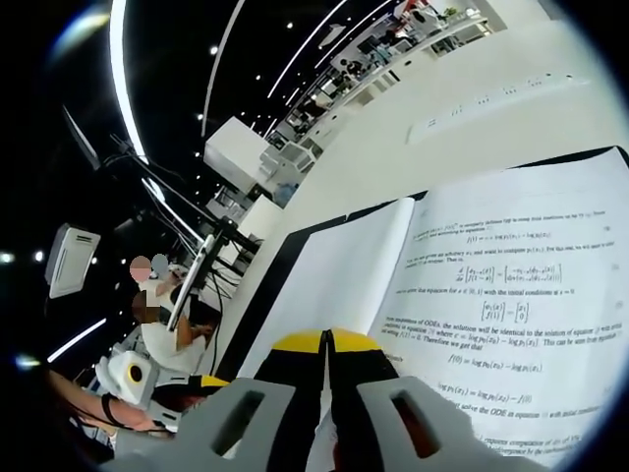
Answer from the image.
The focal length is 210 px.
Input: Ranking the spot at (351, 282) and the spot at (319, 147) by distance from the camera, which comes out farther?
Output: the spot at (319, 147)
Input: From where this photo was taken, how far away is the spot at (455, 176)? Answer in inches. Round it. Don't use digits.
Output: six inches
Input: I want to know how far the spot at (198, 150) is from the camera. Answer in inches. Round it. Don't use digits.
Output: one hundred fifty-one inches
Input: Is the spot at (442, 177) more in the foreground than the spot at (294, 71)? Return a boolean.
Output: true
Input: what is distance of the spot at (386, 145) to the camera
Answer in inches. Round it. Don't use digits.
Output: twelve inches
